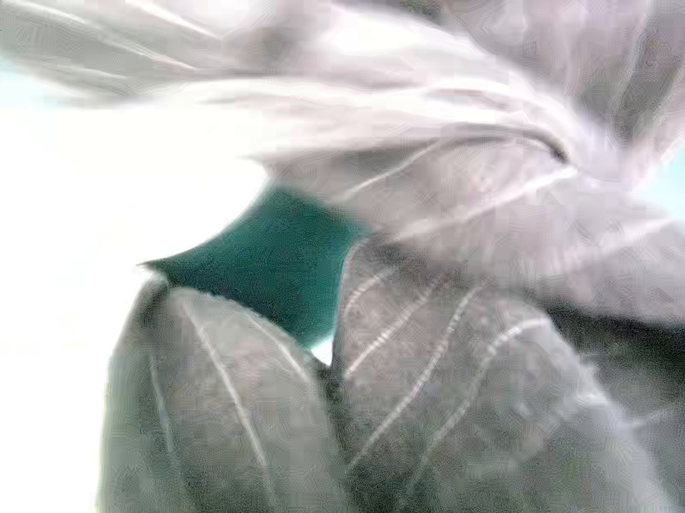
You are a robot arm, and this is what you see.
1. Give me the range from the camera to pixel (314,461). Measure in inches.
approx. 2.9 inches
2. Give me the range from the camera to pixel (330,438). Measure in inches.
approx. 3.1 inches
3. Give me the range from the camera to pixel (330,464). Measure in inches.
approx. 2.9 inches
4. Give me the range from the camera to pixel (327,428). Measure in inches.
approx. 3.2 inches
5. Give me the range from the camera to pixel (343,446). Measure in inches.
approx. 3.0 inches
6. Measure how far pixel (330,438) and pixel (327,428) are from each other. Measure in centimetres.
approx. 0.3 centimetres
